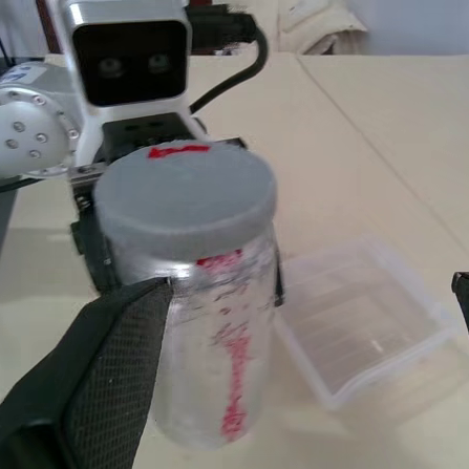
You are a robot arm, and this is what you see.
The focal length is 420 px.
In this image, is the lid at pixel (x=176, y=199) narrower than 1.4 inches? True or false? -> False.
